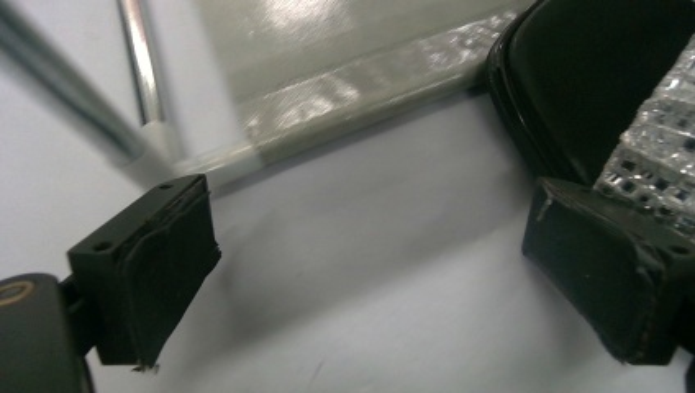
**Question:** What depth would a depth sensor at the camera report for the surface at 494,113?
**Answer:** 0.124 meters

**Question:** What depth would a depth sensor at the camera report for the surface at 197,370?
**Answer:** 0.093 meters

**Question:** What depth would a depth sensor at the camera report for the surface at 522,346?
**Answer:** 0.092 meters

**Question:** What depth would a depth sensor at the camera report for the surface at 56,187?
**Answer:** 0.117 meters

